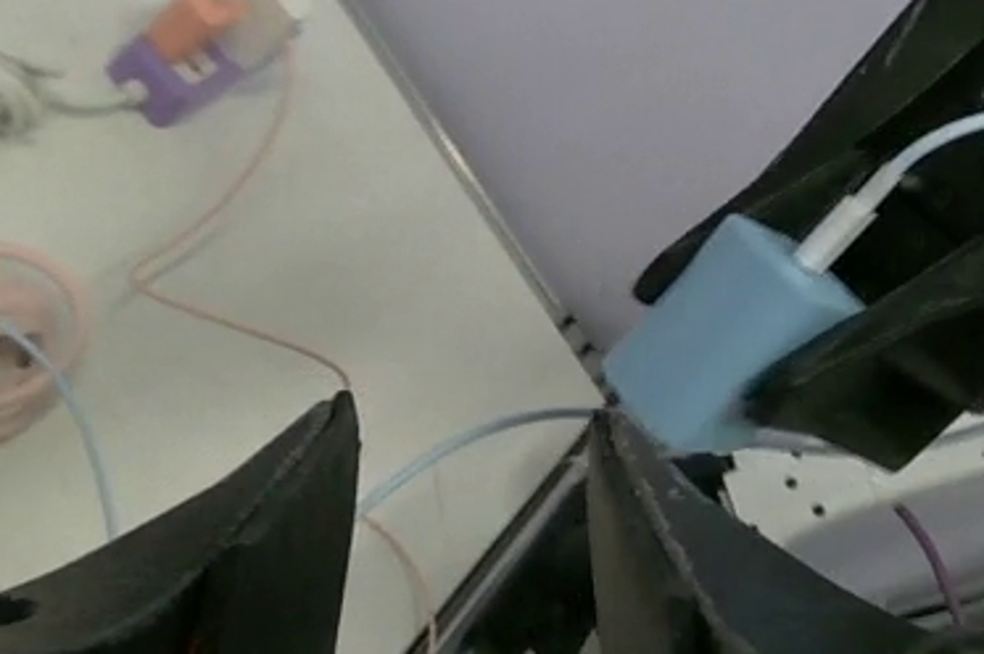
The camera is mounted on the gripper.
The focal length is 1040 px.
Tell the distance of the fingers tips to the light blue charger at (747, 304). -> The light blue charger at (747, 304) is 7.3 centimeters away.
